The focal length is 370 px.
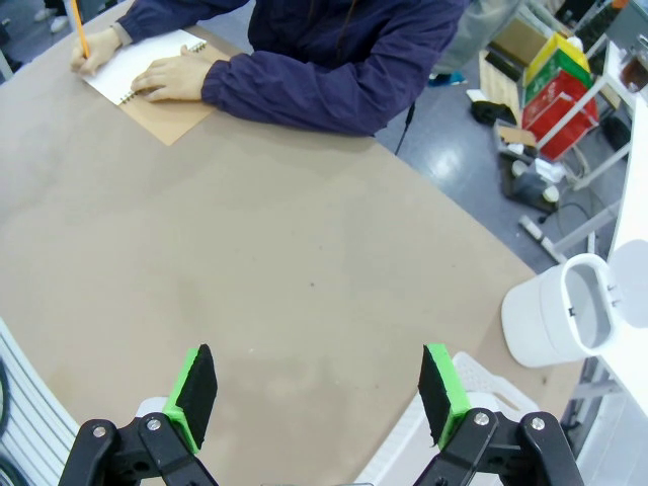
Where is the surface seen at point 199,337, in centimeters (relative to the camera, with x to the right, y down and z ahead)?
(-15.0, 10.2, 42.3)

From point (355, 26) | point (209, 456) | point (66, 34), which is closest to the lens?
point (209, 456)

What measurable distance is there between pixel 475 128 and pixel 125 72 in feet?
6.006

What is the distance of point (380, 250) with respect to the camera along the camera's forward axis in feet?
1.655

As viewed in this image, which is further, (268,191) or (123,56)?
(123,56)

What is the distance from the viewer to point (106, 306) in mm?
412

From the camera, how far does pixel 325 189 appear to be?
0.523 m

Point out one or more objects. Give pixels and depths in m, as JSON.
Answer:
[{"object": "white round container", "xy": [558, 310], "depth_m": 0.381}]

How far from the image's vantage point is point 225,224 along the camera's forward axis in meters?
0.478

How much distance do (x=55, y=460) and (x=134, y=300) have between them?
34.0 centimetres

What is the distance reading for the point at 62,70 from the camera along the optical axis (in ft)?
1.730

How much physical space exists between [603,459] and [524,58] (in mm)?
2628

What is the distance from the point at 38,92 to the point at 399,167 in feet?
2.254

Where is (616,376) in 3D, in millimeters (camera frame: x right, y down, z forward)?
(556, 234, 514)

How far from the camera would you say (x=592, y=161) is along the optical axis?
207.9 centimetres

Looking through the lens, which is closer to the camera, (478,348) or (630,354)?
(478,348)

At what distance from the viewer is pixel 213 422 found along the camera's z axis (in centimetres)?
39.0

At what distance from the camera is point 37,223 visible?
16.83 inches
